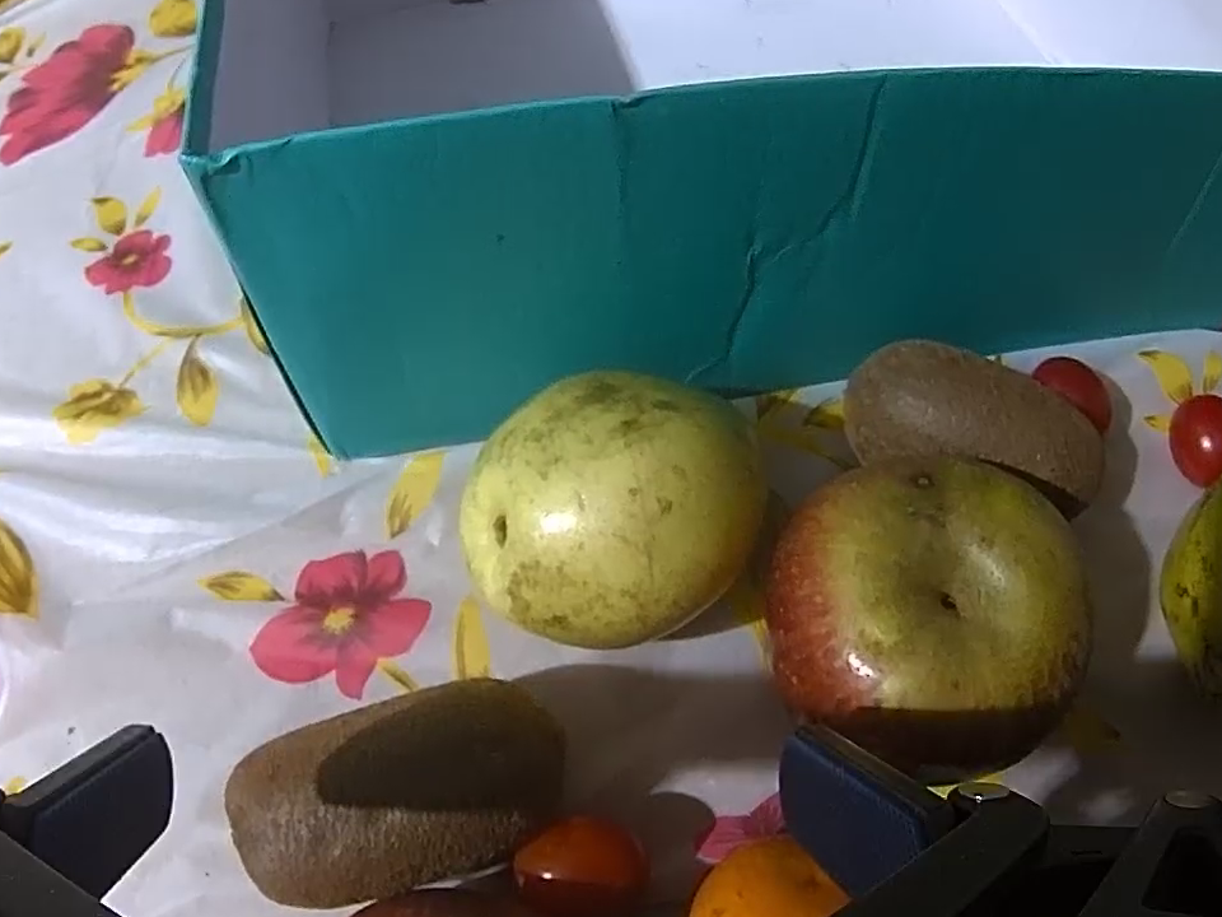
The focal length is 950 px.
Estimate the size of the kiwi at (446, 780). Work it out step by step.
Physical size ≈ 7.0 cm
Edges: (232, 842), (564, 747)
Size in pixels = √((564 − 232)² + (842 − 747)²) = 345 px
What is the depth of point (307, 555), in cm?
24.3
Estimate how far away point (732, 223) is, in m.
0.18
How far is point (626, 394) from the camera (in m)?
0.19
